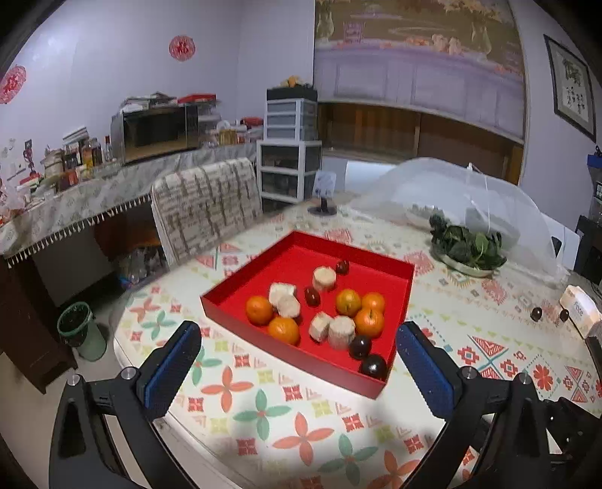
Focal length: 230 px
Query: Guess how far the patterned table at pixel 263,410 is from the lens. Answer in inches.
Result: I'd estimate 7.2 in.
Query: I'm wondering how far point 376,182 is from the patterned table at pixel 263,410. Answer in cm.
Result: That's roughly 58.8 cm.
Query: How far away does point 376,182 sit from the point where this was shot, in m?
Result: I'd say 0.589 m.
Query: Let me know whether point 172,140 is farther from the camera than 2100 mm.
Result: no
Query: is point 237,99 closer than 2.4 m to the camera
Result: yes
